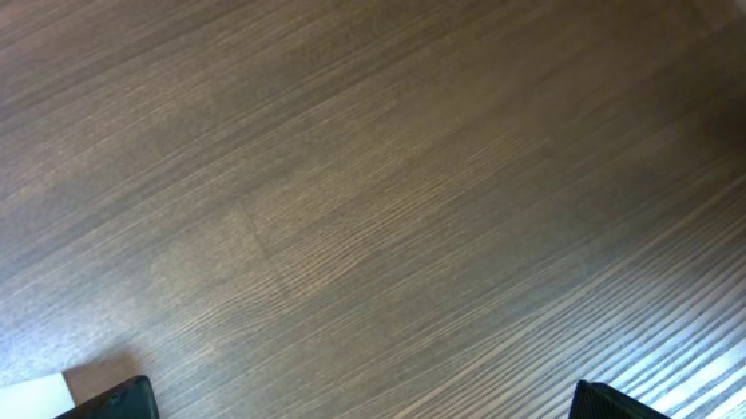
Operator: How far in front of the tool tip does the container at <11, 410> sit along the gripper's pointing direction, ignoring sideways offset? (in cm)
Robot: 14.5 cm more.
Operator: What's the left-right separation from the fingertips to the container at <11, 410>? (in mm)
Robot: Approximately 249 mm left.
